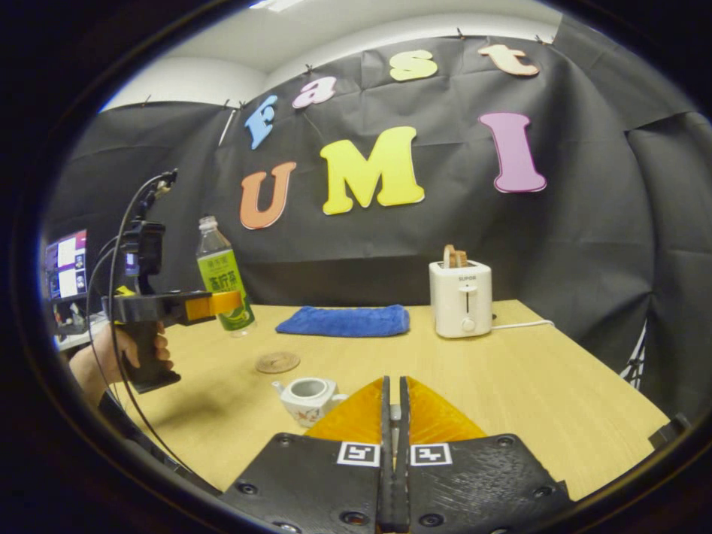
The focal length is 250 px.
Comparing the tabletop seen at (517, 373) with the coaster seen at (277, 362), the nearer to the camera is the tabletop.
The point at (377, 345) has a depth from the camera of 491 mm.
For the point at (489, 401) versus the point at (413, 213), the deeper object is the point at (413, 213).
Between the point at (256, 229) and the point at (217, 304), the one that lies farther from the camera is the point at (256, 229).
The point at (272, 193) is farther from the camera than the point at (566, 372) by 748 mm.
